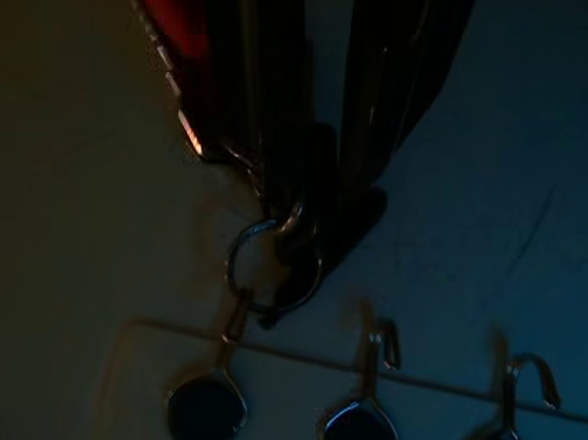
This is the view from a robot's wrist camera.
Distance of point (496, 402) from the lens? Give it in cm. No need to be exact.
14 centimeters, roughly.

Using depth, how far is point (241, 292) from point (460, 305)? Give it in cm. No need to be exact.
Estimated: 6 centimeters.

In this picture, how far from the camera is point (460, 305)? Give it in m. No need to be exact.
0.14 meters or so.

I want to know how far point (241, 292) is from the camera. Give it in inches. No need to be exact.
Close to 5 inches.

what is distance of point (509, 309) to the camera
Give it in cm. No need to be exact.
14 centimeters, roughly.

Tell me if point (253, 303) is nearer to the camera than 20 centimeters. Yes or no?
Yes.

